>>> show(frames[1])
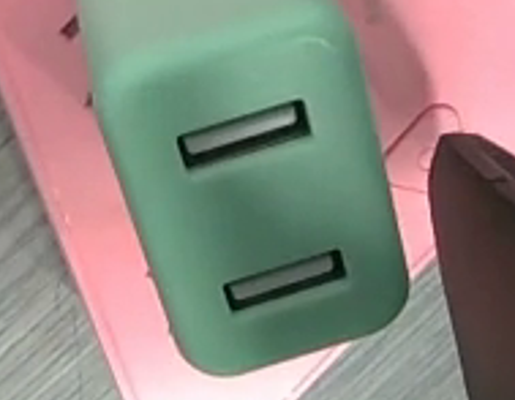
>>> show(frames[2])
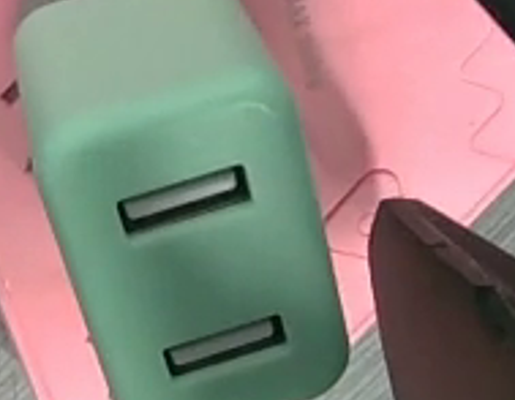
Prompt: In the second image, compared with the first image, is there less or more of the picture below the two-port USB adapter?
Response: less

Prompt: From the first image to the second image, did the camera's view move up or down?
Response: up

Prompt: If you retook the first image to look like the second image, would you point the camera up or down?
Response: up

